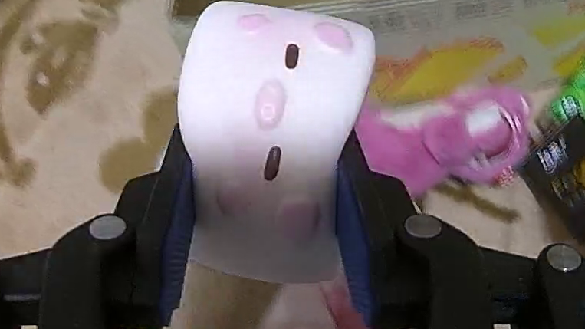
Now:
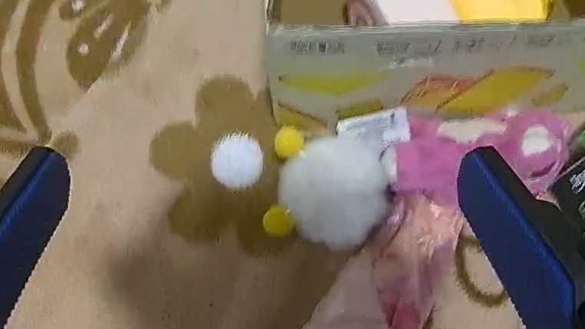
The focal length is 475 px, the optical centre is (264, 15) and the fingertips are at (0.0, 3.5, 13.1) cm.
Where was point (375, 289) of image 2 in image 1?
[321, 292]
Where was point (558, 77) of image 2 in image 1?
[511, 50]
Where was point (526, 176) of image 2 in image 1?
[478, 158]
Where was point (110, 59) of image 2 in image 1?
[65, 85]
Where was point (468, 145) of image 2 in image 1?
[410, 131]
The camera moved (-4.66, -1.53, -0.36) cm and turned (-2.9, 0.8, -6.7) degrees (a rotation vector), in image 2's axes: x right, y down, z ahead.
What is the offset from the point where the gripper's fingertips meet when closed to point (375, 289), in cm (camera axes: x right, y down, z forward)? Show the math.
Match in image 1: (321, 292)
Lens distortion: too large to triangulate
Depth by eye ≈ 20.7 cm
Right of the camera ≈ 5.6 cm
Down from the camera ≈ 13.9 cm
From the fingertips = (right, down, depth) - fingertips = (5.6, 13.9, 20.7) - (0.0, 3.5, 13.1) = (5.6, 10.4, 7.6) cm
If I closed now, would that point be between the fingertips? no
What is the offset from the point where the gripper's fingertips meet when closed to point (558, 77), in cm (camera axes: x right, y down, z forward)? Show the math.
Match in image 1: (511, 50)
Lens distortion: too large to triangulate
Depth by eye ≈ 24.3 cm
Right of the camera ≈ 17.6 cm
Down from the camera ≈ 3.7 cm
From the fingertips = (right, down, depth) - fingertips = (17.6, 3.7, 24.3) - (0.0, 3.5, 13.1) = (17.6, 0.2, 11.2) cm
If I closed now, would that point be between the fingertips? no
